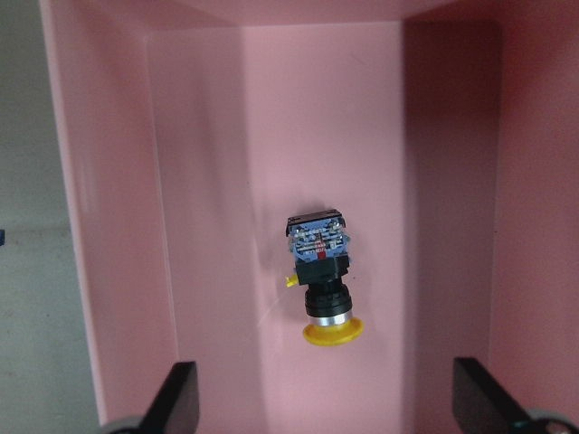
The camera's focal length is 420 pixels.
What's the z-distance of the pink bin near (109, 227) from the camera?
(1) 38.6 cm
(2) 19.6 cm
(3) 10.0 cm
Answer: (2) 19.6 cm
What's the z-distance of the spot at pixel (131, 117) from the camera?
(1) 32.9 cm
(2) 22.5 cm
Answer: (2) 22.5 cm
What's the z-distance of the spot at pixel (289, 108) from the camera?
(1) 25.8 cm
(2) 50.0 cm
Answer: (1) 25.8 cm
What's the z-distance of the spot at pixel (290, 174) from the camera?
(1) 26.5 cm
(2) 16.5 cm
Answer: (1) 26.5 cm
What's the z-distance of the spot at pixel (401, 223) from the camera?
(1) 47.9 cm
(2) 15.5 cm
(3) 27.3 cm
(4) 8.8 cm
Answer: (3) 27.3 cm
